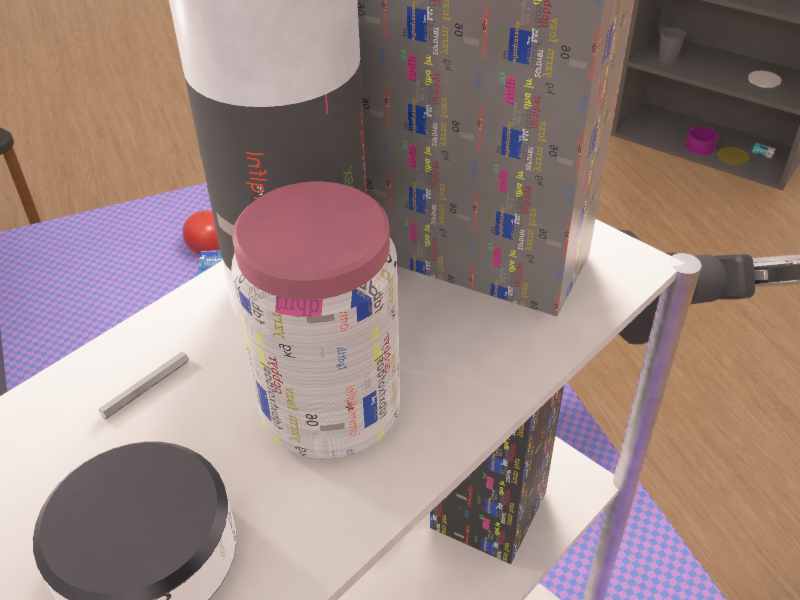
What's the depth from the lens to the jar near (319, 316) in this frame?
0.38 m
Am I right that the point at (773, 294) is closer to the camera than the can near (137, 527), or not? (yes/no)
No
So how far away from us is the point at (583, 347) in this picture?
0.51 m
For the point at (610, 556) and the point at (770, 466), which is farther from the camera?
The point at (770, 466)
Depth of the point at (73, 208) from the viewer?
2.66 m
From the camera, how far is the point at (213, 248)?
1.29 m
